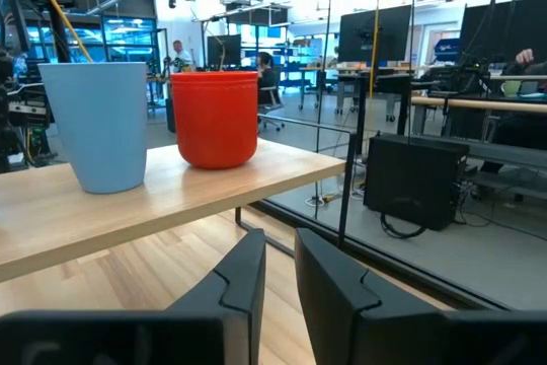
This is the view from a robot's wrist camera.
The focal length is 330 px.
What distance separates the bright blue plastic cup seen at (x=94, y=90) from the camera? Approximately 23.2 cm.
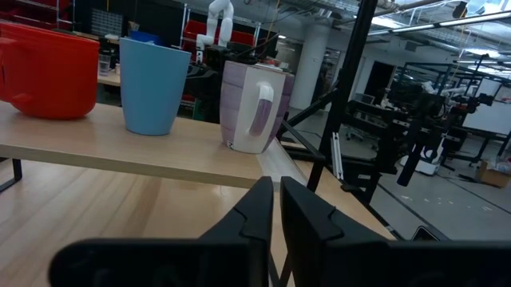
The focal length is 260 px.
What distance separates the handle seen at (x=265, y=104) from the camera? Approximately 28.5 cm.
